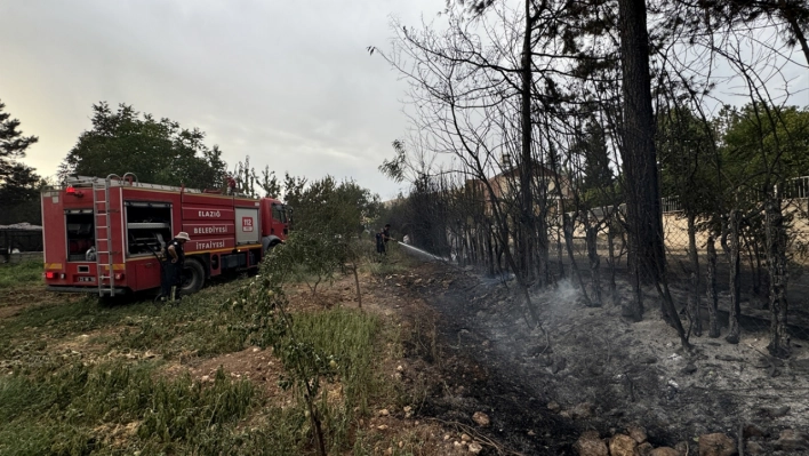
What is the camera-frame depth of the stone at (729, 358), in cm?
297.2
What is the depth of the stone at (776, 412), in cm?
236.5
